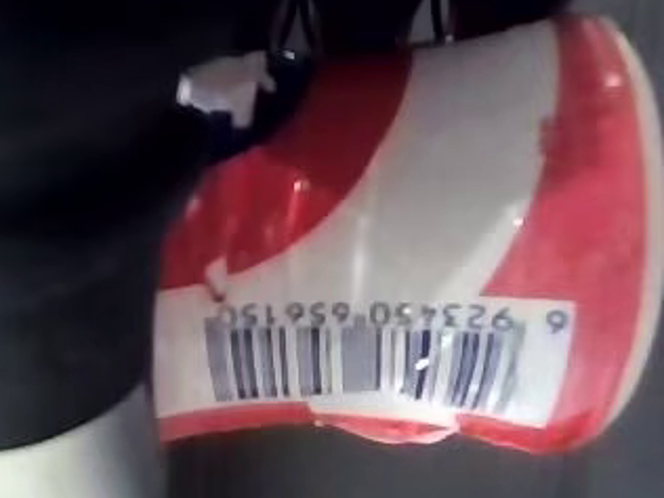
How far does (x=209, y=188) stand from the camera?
8.4cm

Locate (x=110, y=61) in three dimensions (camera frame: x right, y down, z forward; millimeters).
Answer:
(-19, -16, 53)

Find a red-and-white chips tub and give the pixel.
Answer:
(429, 236)

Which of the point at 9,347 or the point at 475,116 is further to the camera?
the point at 475,116

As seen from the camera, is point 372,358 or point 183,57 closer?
point 183,57

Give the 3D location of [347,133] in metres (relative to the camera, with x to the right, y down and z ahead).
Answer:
(0.002, -0.015, 0.086)

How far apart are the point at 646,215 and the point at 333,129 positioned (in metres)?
0.040

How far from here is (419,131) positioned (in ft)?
0.284

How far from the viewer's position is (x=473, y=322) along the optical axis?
3.38 inches

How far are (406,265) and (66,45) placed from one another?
0.165 ft

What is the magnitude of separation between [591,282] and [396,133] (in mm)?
31

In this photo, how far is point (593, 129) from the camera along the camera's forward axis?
0.280 ft

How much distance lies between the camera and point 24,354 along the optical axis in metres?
0.061

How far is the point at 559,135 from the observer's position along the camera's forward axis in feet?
0.282

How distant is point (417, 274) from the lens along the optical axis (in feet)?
0.279

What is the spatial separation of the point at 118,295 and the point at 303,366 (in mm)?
31

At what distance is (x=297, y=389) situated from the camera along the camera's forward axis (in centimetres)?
8.8
